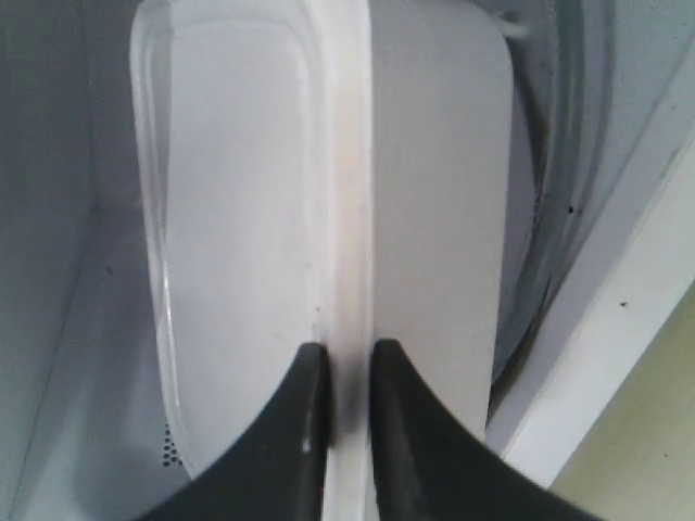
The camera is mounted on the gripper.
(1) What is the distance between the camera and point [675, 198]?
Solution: 5.3 in
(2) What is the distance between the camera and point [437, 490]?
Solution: 2.5 in
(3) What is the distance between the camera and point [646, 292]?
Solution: 5.8 in
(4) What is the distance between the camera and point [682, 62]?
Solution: 5.2 in
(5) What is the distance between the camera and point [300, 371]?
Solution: 3.9 in
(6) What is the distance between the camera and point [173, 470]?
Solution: 10.2 in
